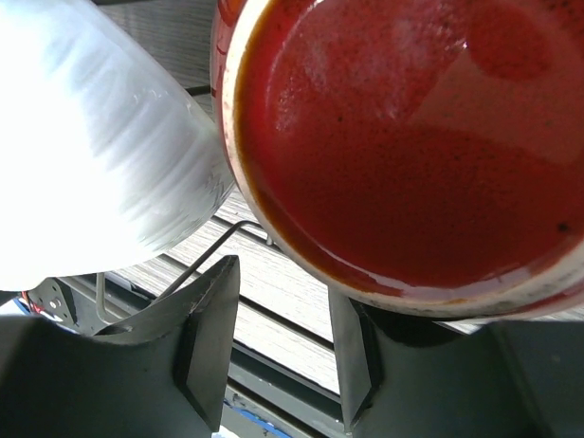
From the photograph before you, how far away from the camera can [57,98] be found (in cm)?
7.0

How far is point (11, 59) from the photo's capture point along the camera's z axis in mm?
64

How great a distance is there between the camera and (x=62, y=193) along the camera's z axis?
8.2cm

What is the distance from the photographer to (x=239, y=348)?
0.906 feet

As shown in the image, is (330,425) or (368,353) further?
(330,425)

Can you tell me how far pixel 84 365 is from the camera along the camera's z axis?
1.70 inches

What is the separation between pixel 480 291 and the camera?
7.4 centimetres

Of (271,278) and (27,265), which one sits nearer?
(27,265)

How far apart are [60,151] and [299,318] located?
17.0cm

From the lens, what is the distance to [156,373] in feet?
0.190

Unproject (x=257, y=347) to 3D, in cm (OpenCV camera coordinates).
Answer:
(-2.4, 9.0, 25.8)

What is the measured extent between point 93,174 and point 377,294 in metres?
0.069

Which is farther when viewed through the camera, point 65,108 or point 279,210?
point 279,210

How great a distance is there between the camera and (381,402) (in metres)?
0.065

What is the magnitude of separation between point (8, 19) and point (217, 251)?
0.173 m

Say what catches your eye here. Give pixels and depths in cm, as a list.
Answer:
- white bowl (79, 135): 7.5 cm

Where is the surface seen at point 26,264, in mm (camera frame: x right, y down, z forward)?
(-69, 12, 95)

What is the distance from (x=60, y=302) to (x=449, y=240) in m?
0.415
